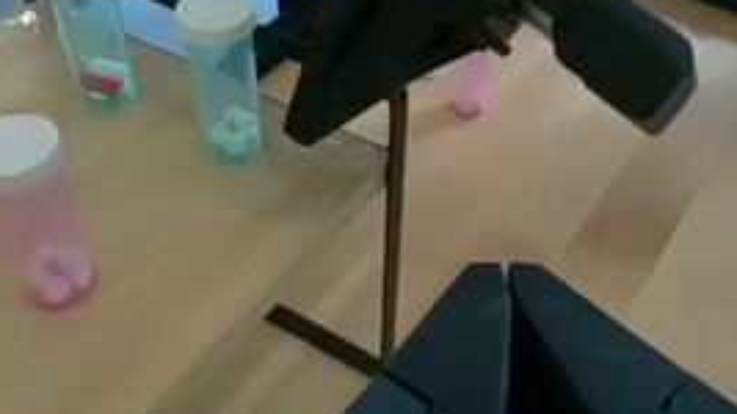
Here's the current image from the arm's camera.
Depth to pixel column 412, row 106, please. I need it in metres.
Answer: about 0.599 meters
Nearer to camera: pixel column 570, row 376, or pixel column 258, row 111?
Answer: pixel column 570, row 376
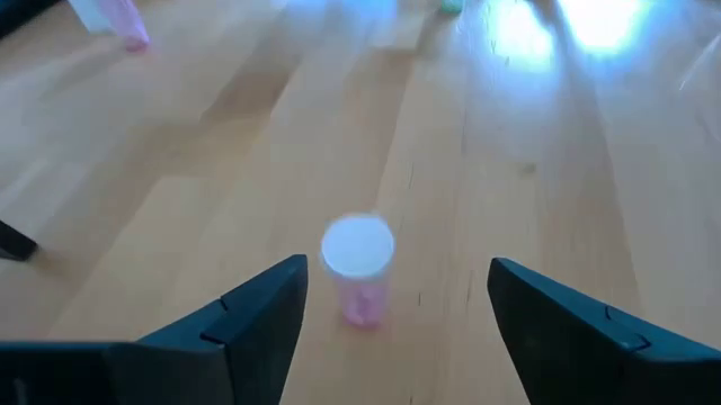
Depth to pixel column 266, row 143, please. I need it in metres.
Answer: about 0.253 meters
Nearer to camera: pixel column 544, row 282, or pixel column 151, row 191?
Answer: pixel column 544, row 282
